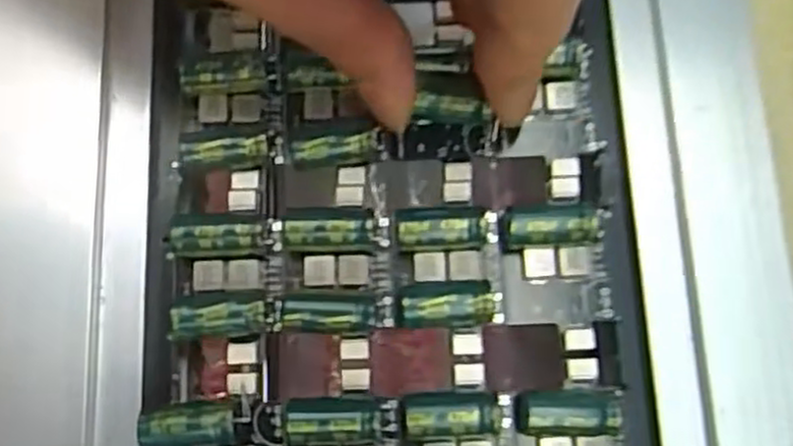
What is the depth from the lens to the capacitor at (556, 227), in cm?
17.6
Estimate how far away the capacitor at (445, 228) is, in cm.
17.7
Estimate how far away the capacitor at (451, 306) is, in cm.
17.3
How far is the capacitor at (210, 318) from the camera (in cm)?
17.2
